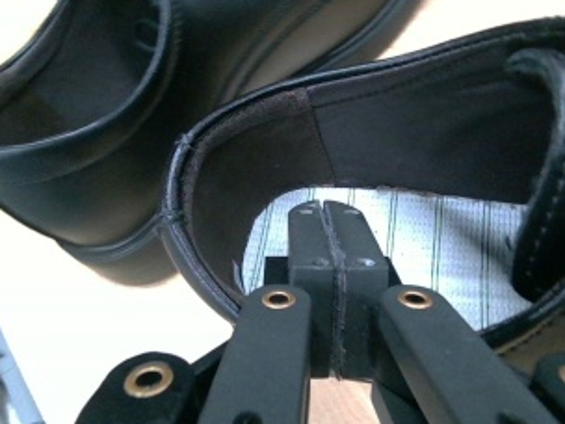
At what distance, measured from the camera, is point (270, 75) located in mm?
176

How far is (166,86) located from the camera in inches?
5.51

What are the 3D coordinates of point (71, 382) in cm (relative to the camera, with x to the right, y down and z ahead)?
(-10.3, 8.3, 19.8)

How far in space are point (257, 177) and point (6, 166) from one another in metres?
0.08

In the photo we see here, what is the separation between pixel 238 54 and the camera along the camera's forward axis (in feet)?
0.51

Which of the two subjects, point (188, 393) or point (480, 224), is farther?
point (480, 224)

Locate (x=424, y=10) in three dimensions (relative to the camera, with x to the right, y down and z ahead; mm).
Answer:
(76, -108, 215)

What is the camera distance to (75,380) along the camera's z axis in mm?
198

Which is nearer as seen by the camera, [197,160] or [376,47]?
[197,160]

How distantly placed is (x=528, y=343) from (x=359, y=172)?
0.324 ft

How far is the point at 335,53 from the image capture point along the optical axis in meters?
0.20

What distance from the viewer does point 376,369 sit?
0.247 feet

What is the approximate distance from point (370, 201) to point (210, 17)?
95 millimetres

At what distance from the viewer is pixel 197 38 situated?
139 mm

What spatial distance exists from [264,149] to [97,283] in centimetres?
13.2

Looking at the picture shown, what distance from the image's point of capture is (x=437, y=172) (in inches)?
6.27

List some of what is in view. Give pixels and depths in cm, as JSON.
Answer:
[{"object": "striped insole", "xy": [454, 242], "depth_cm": 15.7}]

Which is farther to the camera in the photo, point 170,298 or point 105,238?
point 170,298
